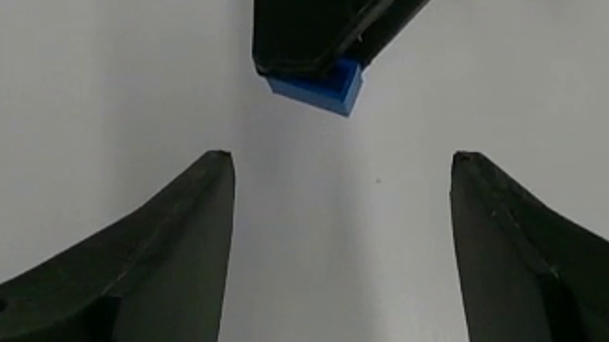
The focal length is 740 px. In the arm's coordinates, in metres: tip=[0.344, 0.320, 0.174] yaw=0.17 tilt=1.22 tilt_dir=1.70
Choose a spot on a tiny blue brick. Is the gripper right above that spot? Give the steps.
Tiny blue brick: at (333, 94)
Spot straight below the gripper: (299, 267)
Error right in the picture ≈ -0.003 m
Error up in the picture ≈ 0.010 m
Picture right, in the arm's axes = (cos(yaw), sin(yaw)) = (cos(0.17), sin(0.17)) = (0.986, 0.169)
Picture up, in the arm's axes = (-sin(yaw), cos(yaw)) = (-0.169, 0.986)
Move = error right × picture right + error up × picture up = -0.003 × (0.986, 0.169) + 0.010 × (-0.169, 0.986) = (-0.005, 0.009) m
Target = tip + move = (0.344, 0.320) + (-0.005, 0.009) = (0.339, 0.329) m
Distance to move = √((-0.005)² + 0.009²) = 0.010 m
Lined up (within 0.02 m)? 0.010 < 0.02, so yes
